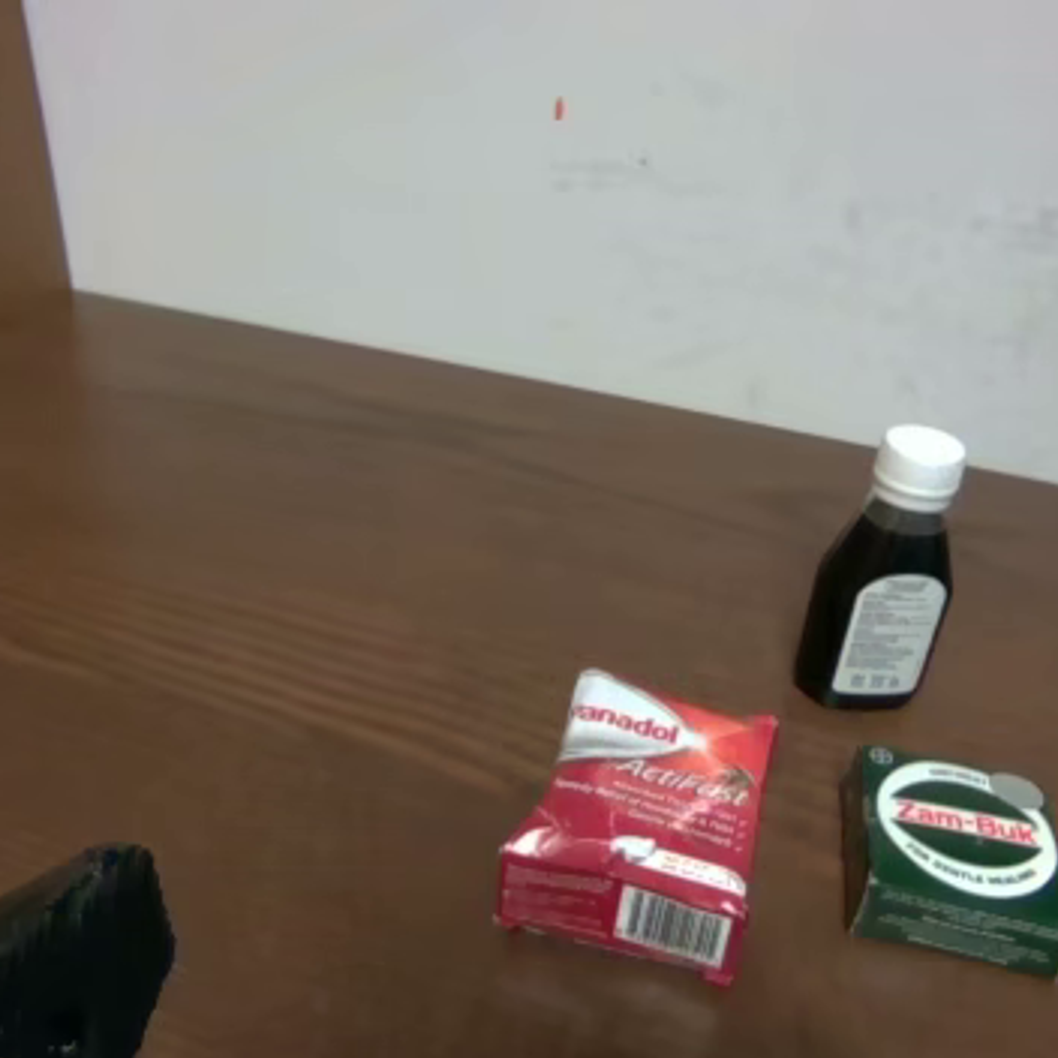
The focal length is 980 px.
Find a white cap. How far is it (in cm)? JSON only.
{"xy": [921, 464], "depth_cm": 33.3}
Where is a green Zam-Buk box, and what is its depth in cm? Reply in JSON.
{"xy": [963, 858], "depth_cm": 29.2}
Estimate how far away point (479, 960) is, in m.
0.28
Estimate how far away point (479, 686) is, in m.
0.38
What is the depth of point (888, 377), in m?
0.58
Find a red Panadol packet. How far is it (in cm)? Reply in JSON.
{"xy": [638, 828], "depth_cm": 27.4}
